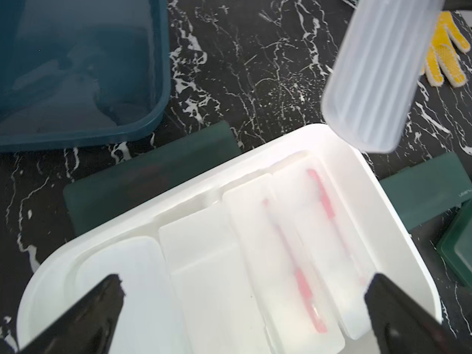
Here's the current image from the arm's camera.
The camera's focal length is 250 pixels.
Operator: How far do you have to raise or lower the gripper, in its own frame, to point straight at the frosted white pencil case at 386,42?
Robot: Up by 6.7cm.
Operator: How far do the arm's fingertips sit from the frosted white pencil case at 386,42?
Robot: 18.7cm.
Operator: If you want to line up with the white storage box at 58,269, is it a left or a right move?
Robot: Left.
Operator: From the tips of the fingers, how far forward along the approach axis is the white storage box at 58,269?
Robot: 8.0cm.
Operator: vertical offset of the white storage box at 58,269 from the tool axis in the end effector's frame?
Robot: Down by 9.2cm.
